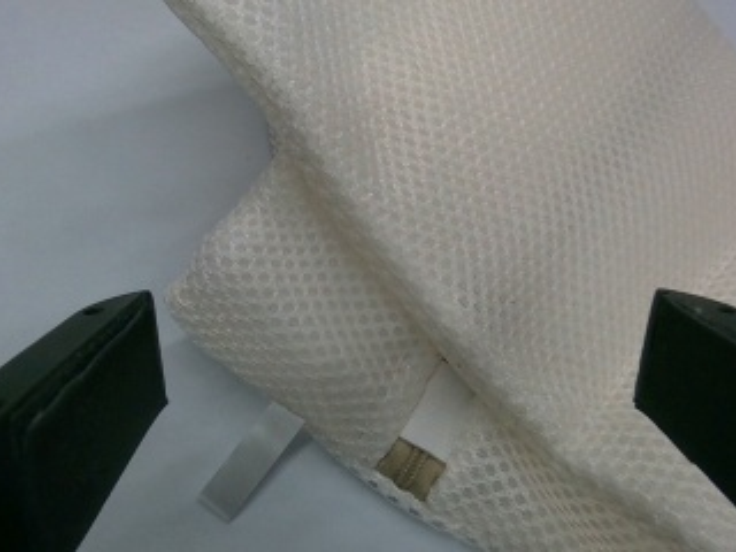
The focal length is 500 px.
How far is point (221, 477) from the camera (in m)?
0.141
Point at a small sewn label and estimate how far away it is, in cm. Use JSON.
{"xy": [412, 468], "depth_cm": 14.8}
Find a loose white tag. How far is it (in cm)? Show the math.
Pixel: (254, 461)
Edge pixels: (212, 511), (290, 415)
Size in the image = √((290 - 212)² + (511 - 415)²) = 124 px
True size ≈ 3.3 cm
Distance from the camera = focal length · true size / size in the image = 500 · 3.3 / 124 = 13.3 cm
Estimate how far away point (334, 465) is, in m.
0.149
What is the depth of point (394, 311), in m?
0.154
